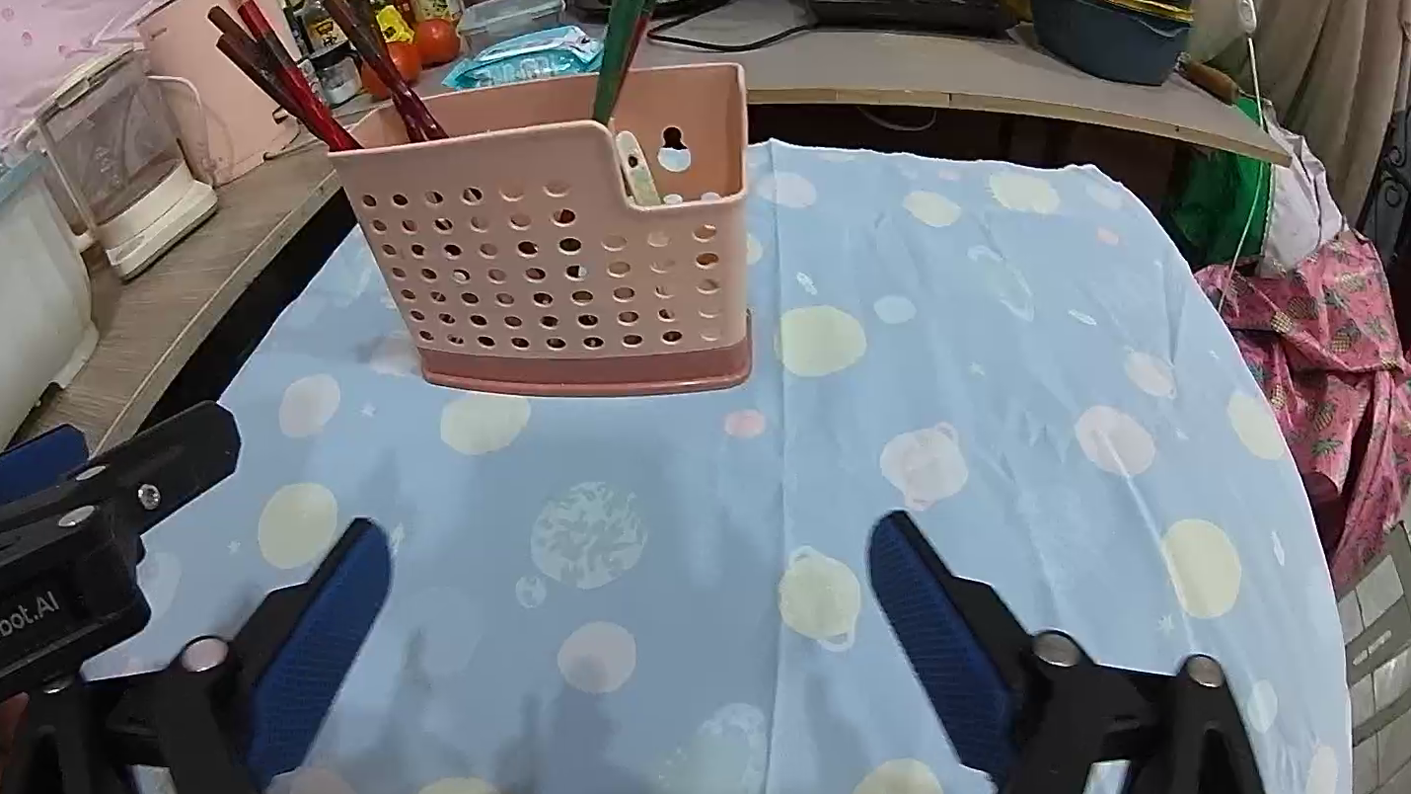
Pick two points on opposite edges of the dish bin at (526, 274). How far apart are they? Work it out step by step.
Physical size ≈ 15.8 cm
Opposite edges: (534, 82), (560, 394)
Size in pixels = √((560 - 534)² + (394 - 82)²) = 313 px
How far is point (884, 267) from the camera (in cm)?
35.2
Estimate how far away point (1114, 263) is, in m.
0.324
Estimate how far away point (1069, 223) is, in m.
0.361
